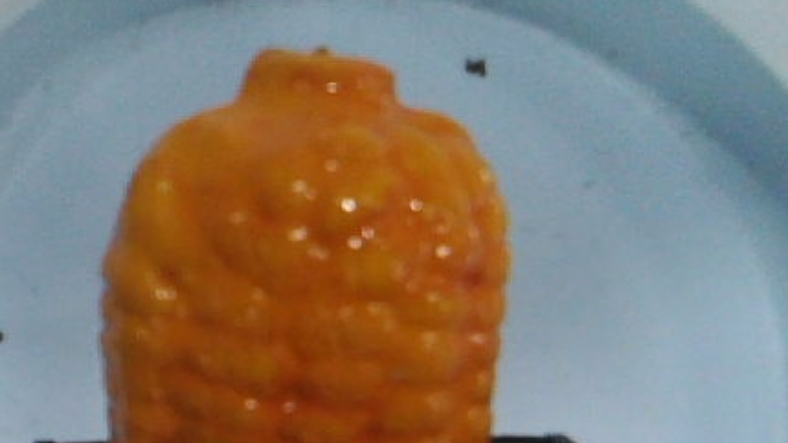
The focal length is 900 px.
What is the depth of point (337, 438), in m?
0.09
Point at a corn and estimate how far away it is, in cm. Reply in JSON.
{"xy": [305, 265], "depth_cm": 8.3}
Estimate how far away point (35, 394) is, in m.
0.17
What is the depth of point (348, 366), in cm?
8.4
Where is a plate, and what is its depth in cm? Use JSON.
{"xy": [693, 329], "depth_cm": 16.8}
